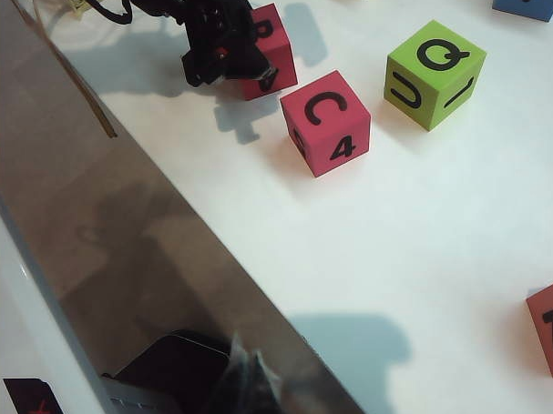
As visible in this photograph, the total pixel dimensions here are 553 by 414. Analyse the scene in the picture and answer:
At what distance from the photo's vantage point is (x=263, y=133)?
0.367m

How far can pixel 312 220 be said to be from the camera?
1.069 feet

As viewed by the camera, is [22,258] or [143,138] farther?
[143,138]

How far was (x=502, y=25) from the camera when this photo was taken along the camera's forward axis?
1.212 ft

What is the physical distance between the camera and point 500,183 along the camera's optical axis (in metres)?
0.311

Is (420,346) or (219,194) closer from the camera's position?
(420,346)

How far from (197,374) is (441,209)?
0.776m

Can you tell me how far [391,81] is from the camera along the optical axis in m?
0.334

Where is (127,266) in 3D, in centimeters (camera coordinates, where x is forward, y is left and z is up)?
(117.8, 41.9, -16.6)

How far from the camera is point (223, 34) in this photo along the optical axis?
0.875ft

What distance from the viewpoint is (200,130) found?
0.380 m

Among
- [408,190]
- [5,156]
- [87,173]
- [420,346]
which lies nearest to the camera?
[420,346]

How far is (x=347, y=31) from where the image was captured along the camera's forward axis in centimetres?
39.8

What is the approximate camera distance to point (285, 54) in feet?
1.133

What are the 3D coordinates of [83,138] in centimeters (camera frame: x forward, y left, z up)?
(139.9, 64.1, 22.7)

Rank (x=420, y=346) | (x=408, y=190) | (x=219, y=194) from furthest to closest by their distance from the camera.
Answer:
(x=219, y=194), (x=408, y=190), (x=420, y=346)

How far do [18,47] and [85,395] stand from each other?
5.851 ft

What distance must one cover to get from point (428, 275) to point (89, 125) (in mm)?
1385

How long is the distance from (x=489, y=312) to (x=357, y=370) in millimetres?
97

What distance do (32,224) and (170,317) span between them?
0.562 meters

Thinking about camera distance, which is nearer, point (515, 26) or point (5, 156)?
point (515, 26)

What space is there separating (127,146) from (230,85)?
105.6 centimetres

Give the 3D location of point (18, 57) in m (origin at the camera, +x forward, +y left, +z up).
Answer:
(1.624, 0.995, 0.577)
